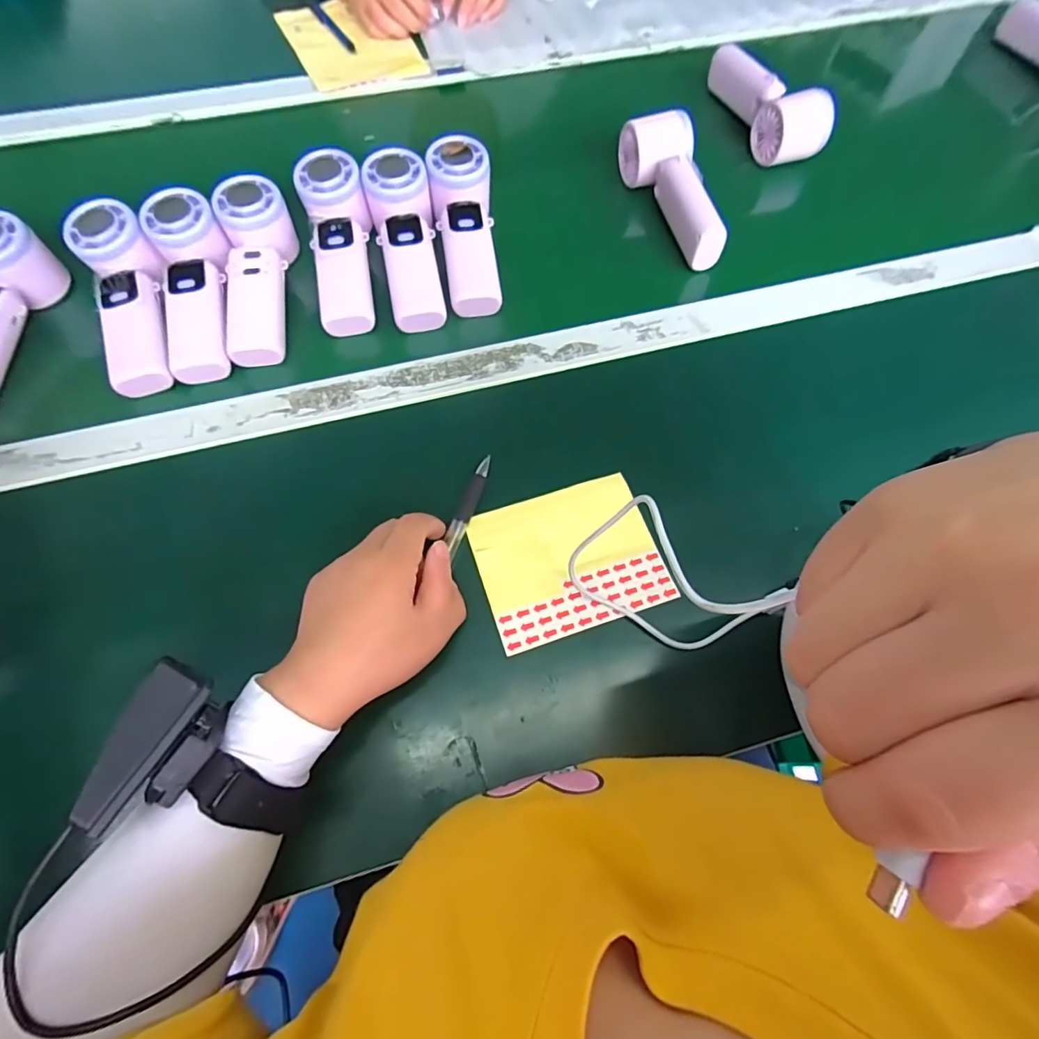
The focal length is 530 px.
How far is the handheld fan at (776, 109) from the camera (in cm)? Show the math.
Endpoints: (707, 79), (829, 140)
Physical span: about 14.1 cm
Apparent span = sqrt((829 - 707)^2 + (140 - 79)^2) = 136 px
Depth = focal length * physical span / apparent span = 530 * 14.1 / 136 = 54.9 cm
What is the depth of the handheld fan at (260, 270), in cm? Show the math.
Endpoints: (250, 174), (270, 366)
Physical span: about 16.3 cm
Apparent span = sqrt((270 - 250)^2 + (366 - 174)^2) = 193 px
Depth = focal length * physical span / apparent span = 530 * 16.3 / 193 = 44.8 cm
